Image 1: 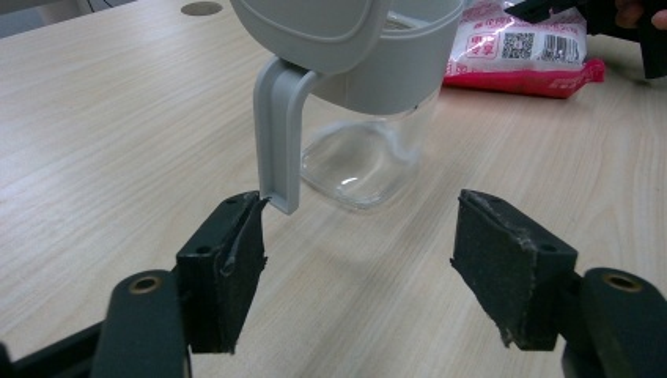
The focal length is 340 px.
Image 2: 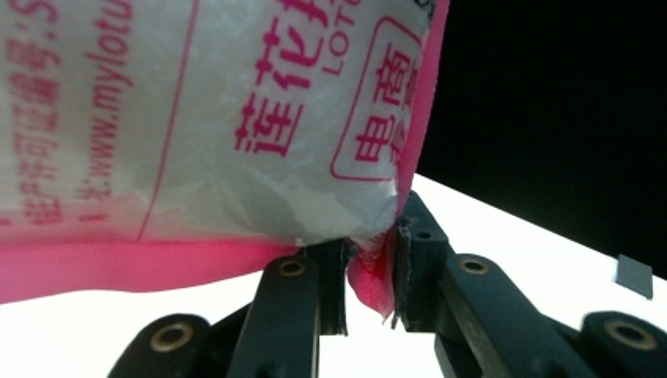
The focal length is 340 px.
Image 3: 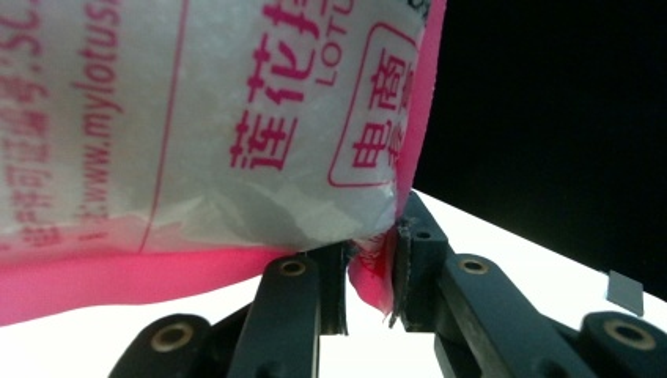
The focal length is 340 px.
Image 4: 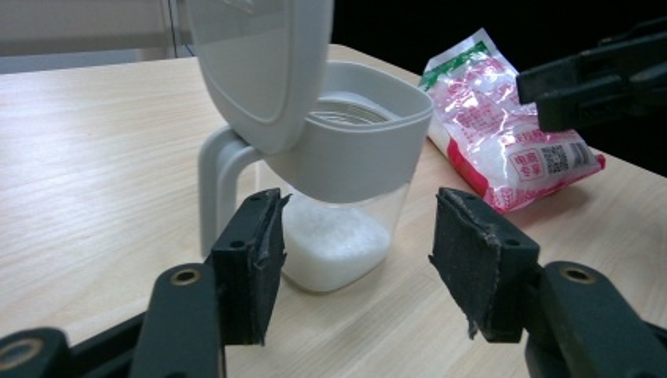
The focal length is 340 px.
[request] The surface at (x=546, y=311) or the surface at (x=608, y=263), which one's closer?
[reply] The surface at (x=546, y=311).
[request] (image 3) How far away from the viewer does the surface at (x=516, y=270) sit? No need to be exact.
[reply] ~25 cm.
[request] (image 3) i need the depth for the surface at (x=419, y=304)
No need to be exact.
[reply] ~8 cm.
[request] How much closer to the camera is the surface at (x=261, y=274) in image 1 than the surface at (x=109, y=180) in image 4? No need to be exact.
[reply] 7 cm.
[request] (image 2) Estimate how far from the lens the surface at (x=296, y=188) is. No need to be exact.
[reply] ~6 cm.
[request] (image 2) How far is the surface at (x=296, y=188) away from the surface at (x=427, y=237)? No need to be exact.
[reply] ~3 cm.
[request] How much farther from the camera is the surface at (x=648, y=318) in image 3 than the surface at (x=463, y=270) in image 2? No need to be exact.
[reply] 15 cm.
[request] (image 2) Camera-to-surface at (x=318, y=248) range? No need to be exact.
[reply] ~8 cm.
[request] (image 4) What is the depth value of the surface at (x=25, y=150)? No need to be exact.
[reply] ~26 cm.
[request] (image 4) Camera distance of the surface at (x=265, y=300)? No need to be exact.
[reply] ~8 cm.
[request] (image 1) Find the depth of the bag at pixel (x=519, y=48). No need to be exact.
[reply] ~27 cm.
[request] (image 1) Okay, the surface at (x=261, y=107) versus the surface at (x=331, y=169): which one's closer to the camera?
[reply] The surface at (x=261, y=107).
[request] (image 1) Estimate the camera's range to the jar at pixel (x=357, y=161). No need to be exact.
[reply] ~23 cm.
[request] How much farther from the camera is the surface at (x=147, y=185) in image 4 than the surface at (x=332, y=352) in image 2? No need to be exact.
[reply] 9 cm.
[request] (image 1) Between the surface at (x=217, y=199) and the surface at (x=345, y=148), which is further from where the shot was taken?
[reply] The surface at (x=345, y=148).
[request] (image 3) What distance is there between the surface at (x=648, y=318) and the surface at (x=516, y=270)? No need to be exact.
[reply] ~8 cm.
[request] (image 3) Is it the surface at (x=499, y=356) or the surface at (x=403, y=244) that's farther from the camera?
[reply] The surface at (x=403, y=244).
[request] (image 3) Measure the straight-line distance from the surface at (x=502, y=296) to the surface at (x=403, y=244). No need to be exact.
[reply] ~2 cm.
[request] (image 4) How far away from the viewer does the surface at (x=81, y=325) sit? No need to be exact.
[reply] ~16 cm.
